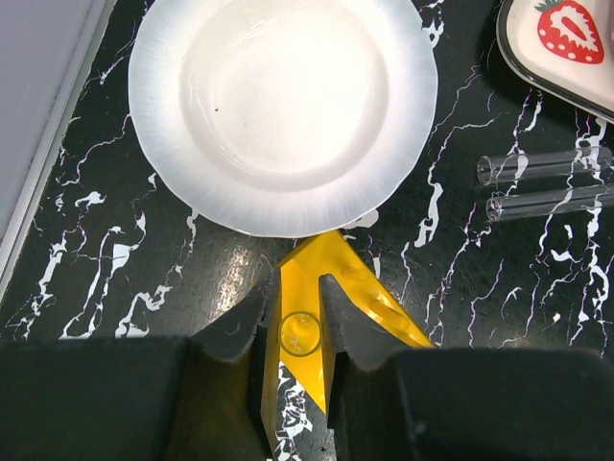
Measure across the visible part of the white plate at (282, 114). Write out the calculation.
Real span: about 20.0 cm
Edges: (132, 118), (433, 118)
Apparent span = 433 - 132 = 301 px
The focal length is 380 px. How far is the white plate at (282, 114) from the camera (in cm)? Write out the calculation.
Distance = focal length * real span / apparent span = 380 * 20.0 / 301 = 25.2 cm
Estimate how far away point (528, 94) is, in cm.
29.6
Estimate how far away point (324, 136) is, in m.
0.279
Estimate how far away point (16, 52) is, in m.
0.260
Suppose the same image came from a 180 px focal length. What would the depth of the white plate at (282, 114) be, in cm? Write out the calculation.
Distance = focal length * real span / apparent span = 180 * 20.0 / 301 = 12.0 cm
